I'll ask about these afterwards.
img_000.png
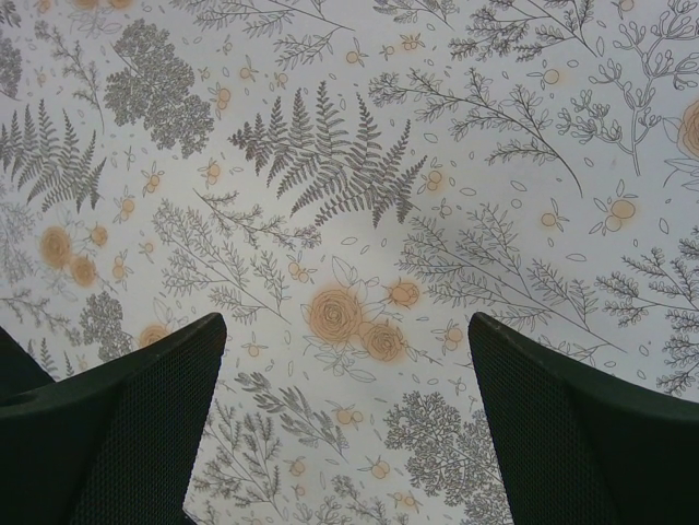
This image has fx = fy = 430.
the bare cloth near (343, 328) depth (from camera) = 32.3 cm.
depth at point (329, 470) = 33.4 cm.
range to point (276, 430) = 34.6 cm.
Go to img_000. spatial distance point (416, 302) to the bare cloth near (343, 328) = 5.9 cm.
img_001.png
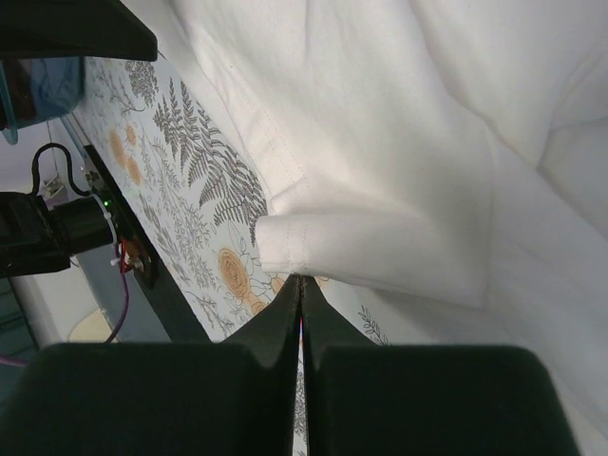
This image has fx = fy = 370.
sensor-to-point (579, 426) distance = 11.4 cm.
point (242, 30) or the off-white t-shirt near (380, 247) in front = The off-white t-shirt near (380, 247).
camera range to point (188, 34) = 18.5 cm.
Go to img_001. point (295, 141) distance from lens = 15.4 cm.
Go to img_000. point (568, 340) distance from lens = 27.5 cm.
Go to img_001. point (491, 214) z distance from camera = 10.1 cm.
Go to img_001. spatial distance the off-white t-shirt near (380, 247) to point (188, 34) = 14.7 cm.
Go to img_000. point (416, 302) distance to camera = 30.4 cm.
